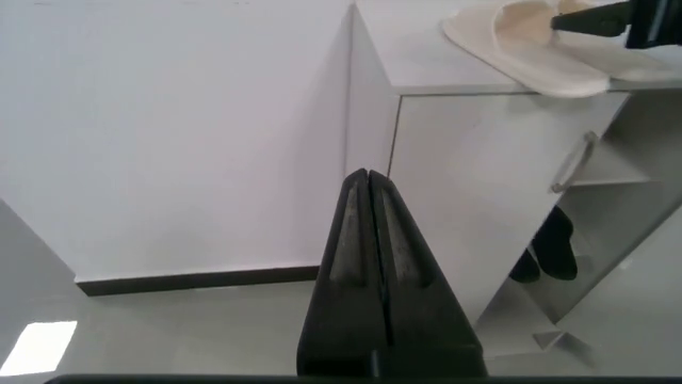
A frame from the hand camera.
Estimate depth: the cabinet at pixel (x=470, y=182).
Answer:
41.8 cm
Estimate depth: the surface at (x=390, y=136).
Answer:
35.0 cm
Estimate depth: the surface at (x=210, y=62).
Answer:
50.3 cm
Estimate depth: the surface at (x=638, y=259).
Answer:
58.6 cm
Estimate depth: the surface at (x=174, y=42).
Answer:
47.7 cm
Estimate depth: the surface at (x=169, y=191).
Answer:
66.8 cm
